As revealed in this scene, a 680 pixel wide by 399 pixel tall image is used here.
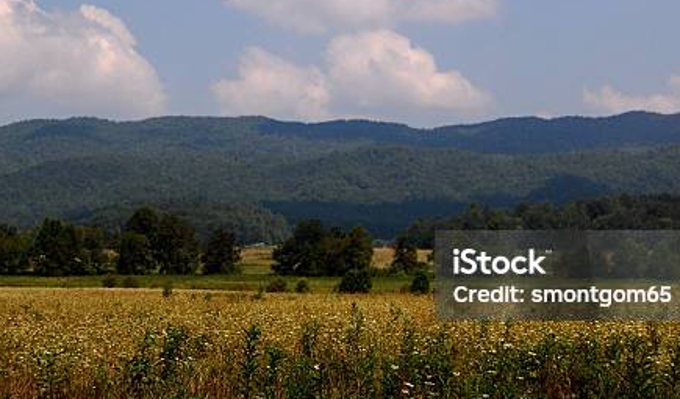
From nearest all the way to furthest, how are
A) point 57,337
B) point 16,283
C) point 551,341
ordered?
point 551,341
point 57,337
point 16,283

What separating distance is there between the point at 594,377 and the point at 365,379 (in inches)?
97.5

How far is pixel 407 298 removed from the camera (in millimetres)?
41231

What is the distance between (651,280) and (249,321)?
33.2ft

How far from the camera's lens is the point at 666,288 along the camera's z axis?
58.7 feet

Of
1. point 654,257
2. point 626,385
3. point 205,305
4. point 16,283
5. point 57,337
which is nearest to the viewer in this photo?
point 626,385

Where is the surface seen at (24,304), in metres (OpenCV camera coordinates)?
(-10.90, 3.61, 30.28)

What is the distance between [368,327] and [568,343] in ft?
18.8

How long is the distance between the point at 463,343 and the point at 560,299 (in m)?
5.37

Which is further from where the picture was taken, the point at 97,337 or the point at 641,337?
the point at 97,337

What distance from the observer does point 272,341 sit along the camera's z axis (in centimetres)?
1360

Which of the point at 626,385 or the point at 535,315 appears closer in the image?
the point at 626,385

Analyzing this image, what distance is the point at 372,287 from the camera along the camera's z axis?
62.8 metres

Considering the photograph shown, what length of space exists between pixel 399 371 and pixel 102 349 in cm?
537

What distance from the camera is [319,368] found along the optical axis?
10.2 metres

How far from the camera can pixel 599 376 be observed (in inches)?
366

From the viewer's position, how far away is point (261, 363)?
39.2 ft

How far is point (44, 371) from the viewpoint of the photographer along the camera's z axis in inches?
414

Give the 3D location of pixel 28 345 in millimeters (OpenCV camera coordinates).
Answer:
(-5002, 2337, 14117)

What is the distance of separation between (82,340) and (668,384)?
30.7 feet

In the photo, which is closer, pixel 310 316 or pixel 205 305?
pixel 310 316

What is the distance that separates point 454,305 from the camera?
59.0ft

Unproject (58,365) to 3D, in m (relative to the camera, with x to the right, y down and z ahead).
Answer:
(-3.49, 2.06, 10.90)
